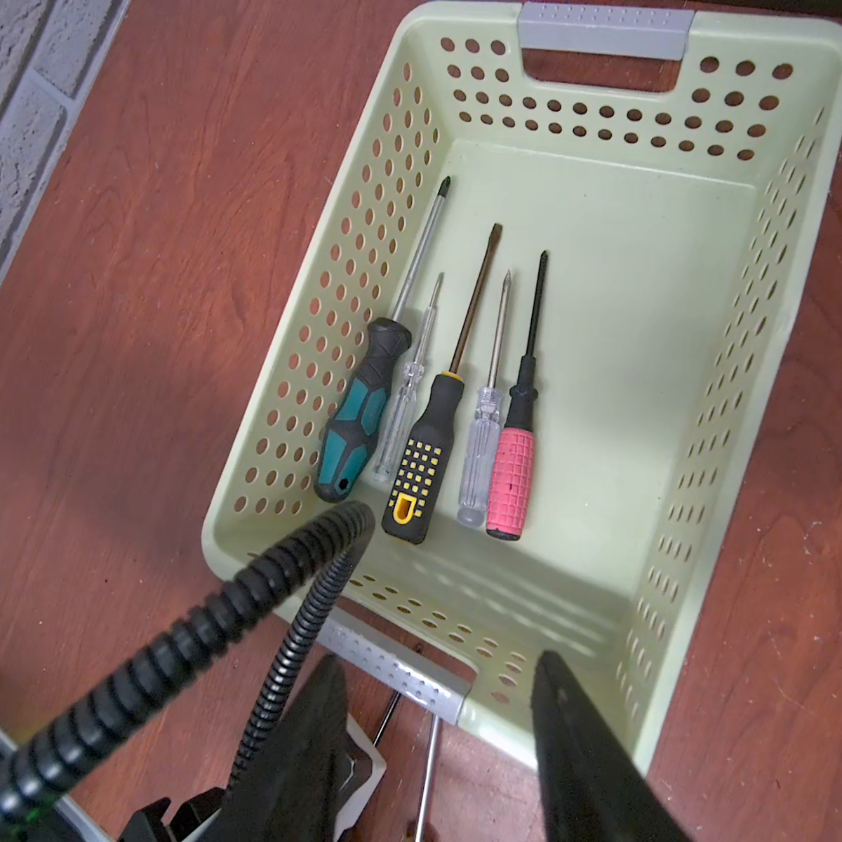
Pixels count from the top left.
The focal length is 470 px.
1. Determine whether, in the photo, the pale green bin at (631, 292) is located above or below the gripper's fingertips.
Above.
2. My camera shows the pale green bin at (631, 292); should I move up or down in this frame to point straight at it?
up
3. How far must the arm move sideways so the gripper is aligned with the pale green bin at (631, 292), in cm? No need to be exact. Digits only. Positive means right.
+10
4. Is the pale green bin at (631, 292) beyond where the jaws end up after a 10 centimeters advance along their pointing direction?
Yes.
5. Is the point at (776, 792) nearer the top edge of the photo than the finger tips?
No.
